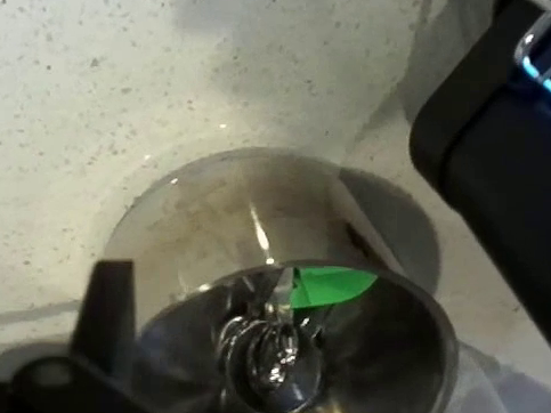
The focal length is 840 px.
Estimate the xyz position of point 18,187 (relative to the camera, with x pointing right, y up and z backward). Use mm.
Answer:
(-131, 10, -416)

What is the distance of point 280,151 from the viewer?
44.2 cm

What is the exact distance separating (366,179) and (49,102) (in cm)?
17.7

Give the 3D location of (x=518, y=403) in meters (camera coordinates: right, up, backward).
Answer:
(0.170, -0.139, -0.609)

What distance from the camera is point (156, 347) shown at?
0.472m

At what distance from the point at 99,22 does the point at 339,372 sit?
246 mm

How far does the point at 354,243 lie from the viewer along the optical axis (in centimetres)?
39.0

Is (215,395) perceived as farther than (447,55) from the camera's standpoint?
Yes

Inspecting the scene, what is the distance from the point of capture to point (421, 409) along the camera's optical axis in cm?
44.2

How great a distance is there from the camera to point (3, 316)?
46.3 cm

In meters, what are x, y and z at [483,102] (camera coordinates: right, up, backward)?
(0.082, 0.042, -0.342)

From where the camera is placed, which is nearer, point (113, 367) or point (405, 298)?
point (113, 367)

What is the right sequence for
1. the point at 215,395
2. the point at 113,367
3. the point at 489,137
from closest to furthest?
the point at 113,367, the point at 489,137, the point at 215,395

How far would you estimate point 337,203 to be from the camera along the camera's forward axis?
42.5cm

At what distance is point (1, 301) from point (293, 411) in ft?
0.586

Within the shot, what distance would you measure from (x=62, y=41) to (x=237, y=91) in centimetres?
8.9

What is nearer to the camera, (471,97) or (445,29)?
(471,97)

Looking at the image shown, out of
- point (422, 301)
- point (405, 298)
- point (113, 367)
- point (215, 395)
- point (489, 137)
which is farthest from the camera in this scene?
point (215, 395)

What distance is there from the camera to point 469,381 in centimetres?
57.6

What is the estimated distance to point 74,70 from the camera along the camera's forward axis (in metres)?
0.386

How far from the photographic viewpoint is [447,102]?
0.359 metres

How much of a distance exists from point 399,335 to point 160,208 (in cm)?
14.8

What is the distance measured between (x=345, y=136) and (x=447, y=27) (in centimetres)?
7.4
